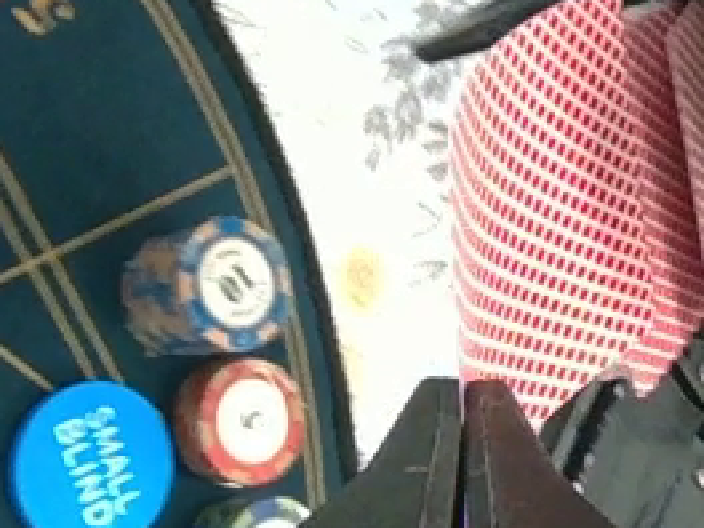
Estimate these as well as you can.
For this image, determine the depth of the surface at 324,249. Measure in centimeters. Round it. Return JSON.
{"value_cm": 43}
Who is nearer to the camera, the surface at 590,249 or the surface at 49,94? Return JSON.
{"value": "surface at 590,249"}
How far is the surface at 158,228 located from the surface at 286,342? Measure in centimeters. Round it. Return JSON.
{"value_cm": 6}
Who is nearer to the camera, the surface at 158,228 or the surface at 444,193? Return JSON.
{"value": "surface at 158,228"}
